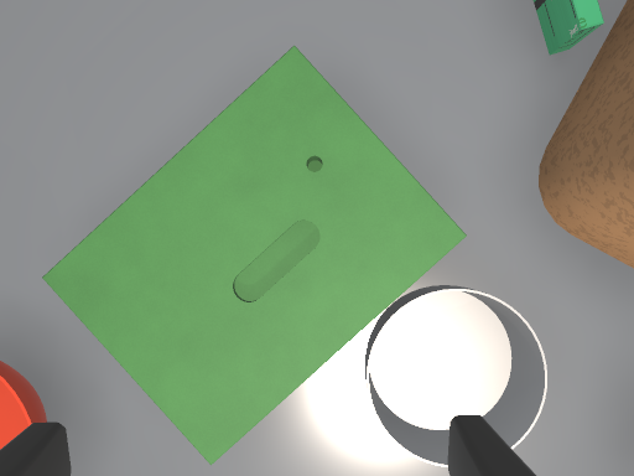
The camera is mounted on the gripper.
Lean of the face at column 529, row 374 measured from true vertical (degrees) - 3 degrees
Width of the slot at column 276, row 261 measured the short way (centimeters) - 1.5 cm
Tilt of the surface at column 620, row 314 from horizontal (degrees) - 0 degrees
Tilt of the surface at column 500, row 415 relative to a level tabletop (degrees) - 83 degrees
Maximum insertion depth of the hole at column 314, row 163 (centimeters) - 1.5 cm
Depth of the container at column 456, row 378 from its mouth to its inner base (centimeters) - 3.7 cm
